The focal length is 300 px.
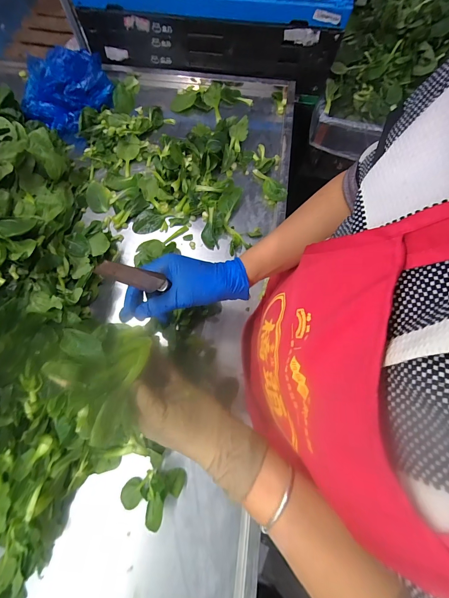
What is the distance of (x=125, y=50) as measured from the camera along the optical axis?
0.60 m

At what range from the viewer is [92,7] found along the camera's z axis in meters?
0.51

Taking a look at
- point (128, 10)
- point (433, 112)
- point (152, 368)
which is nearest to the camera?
point (433, 112)

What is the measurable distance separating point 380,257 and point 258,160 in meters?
0.49

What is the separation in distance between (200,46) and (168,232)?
0.42 m

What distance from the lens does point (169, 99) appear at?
66.9 centimetres

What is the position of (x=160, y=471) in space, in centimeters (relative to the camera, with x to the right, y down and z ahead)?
(-10.4, 25.9, 52.1)

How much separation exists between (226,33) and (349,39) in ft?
1.12

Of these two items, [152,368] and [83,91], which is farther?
[83,91]

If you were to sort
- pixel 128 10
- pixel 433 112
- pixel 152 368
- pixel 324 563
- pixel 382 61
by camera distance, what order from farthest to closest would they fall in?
1. pixel 382 61
2. pixel 128 10
3. pixel 152 368
4. pixel 324 563
5. pixel 433 112

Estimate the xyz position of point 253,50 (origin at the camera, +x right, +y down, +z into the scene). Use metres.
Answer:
(0.063, -0.539, 0.561)

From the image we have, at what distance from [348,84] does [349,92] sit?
2.4 centimetres

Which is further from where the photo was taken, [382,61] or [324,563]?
[382,61]

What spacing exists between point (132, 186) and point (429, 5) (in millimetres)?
771

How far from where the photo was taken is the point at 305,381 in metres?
0.27

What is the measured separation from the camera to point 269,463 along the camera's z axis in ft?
1.17

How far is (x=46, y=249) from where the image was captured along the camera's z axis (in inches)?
18.29

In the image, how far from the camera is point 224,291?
14.64 inches

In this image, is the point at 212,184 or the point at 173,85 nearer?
the point at 212,184

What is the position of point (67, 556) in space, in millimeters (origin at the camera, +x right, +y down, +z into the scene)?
(-328, 512, 707)

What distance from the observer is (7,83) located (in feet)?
2.29

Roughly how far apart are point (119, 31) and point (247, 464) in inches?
32.80

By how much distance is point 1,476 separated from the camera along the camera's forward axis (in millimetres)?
473
